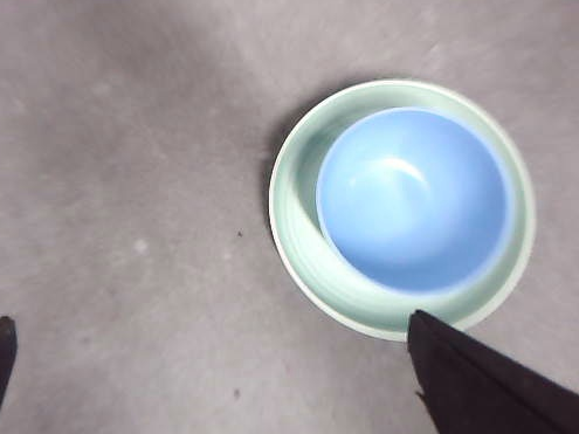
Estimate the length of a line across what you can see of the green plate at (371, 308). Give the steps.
Physical span ≈ 20.6 cm
Edges: (273, 232), (530, 183)
Span in pixels = √((530 − 273)² + (232 − 183)²) = 262 px
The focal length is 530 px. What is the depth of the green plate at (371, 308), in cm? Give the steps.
Depth = focal length × physical span / span in pixels = 530 × 20.6 / 262 = 41.7 cm
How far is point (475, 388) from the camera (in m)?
0.094
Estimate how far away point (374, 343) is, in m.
0.405
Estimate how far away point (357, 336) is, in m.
0.406
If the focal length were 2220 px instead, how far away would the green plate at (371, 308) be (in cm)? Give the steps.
Depth = focal length × physical span / span in pixels = 2220 × 20.6 / 262 = 174.5 cm
